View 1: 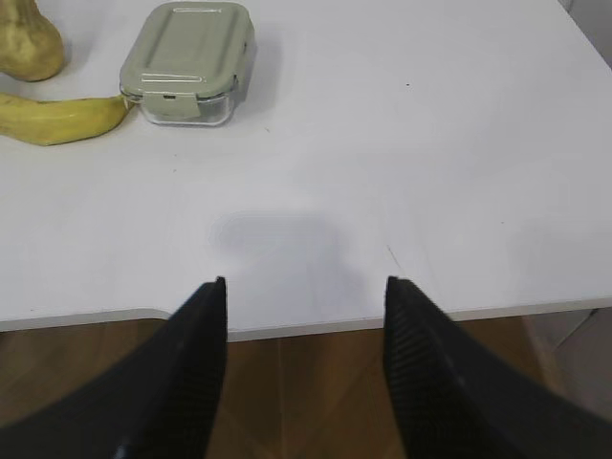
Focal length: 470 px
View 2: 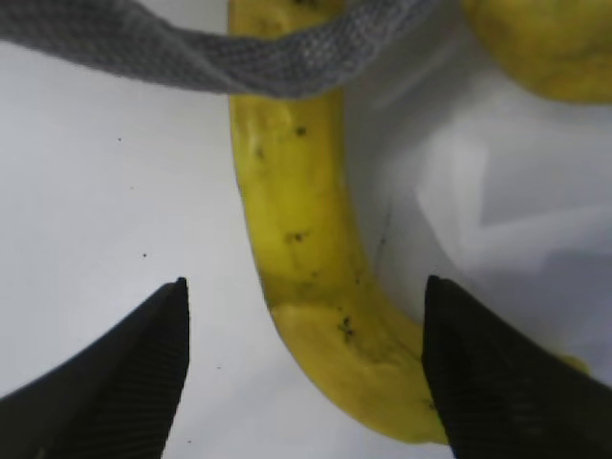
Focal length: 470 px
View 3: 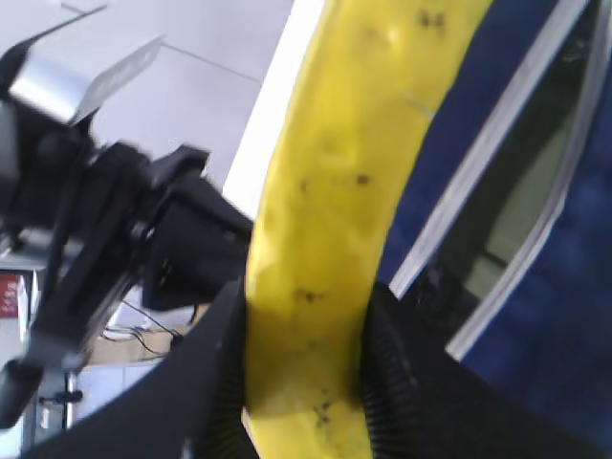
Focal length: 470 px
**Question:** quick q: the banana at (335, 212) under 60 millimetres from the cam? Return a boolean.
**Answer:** False

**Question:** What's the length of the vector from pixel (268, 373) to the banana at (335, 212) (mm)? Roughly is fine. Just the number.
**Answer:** 37

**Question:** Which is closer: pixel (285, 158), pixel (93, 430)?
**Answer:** pixel (93, 430)

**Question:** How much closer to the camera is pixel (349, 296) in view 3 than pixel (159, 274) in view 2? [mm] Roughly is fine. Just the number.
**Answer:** 97

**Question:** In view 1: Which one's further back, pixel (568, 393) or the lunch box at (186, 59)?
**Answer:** pixel (568, 393)

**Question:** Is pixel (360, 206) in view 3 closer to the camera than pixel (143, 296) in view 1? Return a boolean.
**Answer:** True

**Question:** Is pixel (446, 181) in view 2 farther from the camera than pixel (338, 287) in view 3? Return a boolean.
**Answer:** True

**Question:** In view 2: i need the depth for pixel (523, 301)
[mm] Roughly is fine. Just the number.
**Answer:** 179

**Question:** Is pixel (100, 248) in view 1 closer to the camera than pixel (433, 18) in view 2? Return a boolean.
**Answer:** False

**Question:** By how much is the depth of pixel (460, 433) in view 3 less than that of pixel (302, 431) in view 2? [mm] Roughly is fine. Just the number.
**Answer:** 141

